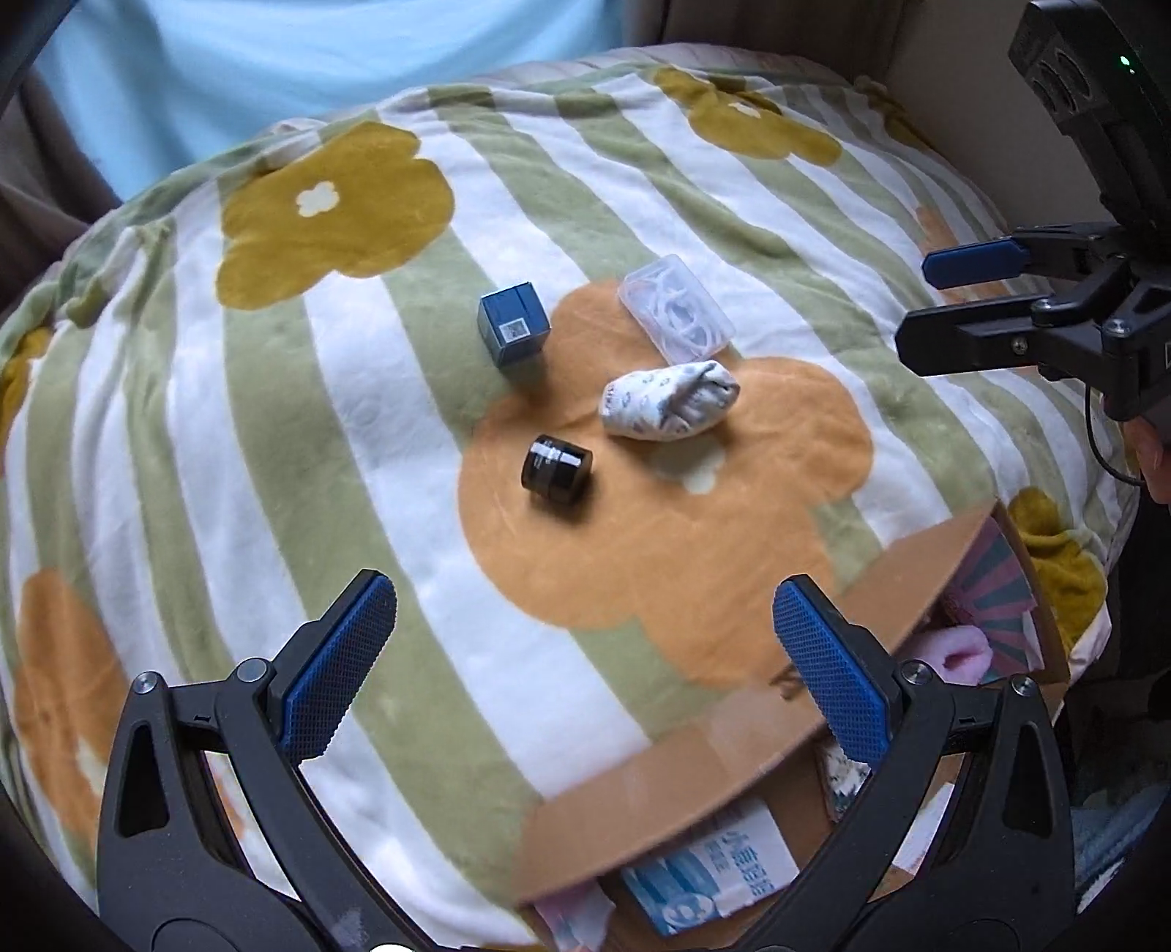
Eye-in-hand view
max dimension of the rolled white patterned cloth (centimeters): 9
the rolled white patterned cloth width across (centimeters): 4
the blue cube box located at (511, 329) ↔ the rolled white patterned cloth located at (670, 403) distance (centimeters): 11
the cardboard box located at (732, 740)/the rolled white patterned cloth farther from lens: rolled white patterned cloth
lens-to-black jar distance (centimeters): 25
